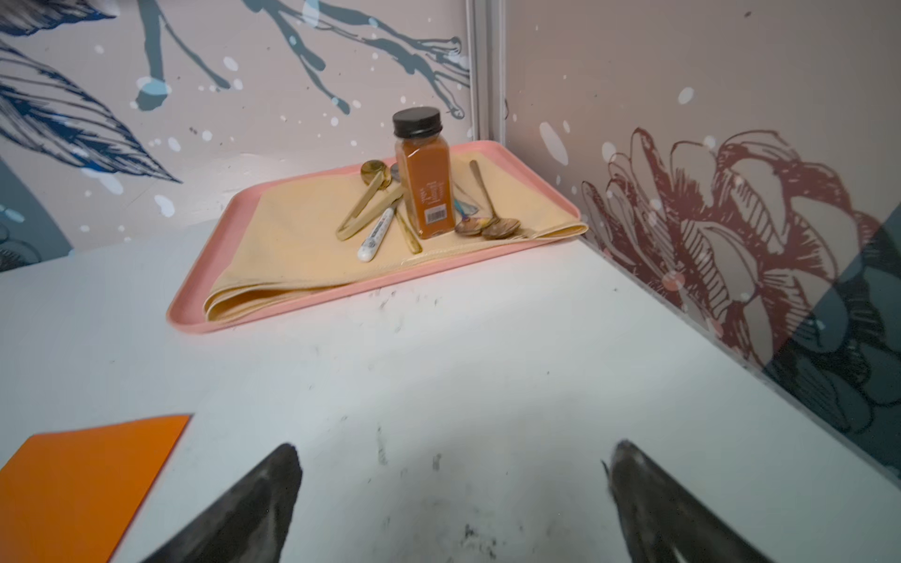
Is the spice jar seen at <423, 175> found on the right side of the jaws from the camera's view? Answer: No.
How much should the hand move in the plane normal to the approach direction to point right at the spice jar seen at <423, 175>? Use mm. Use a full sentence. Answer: Aligning the claw with the spice jar seen at <423, 175> in the tool frame takes 29 millimeters left and 37 millimeters up.
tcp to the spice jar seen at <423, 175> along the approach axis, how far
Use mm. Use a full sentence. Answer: The approach depth from the fingertips to the spice jar seen at <423, 175> is about 232 millimeters.
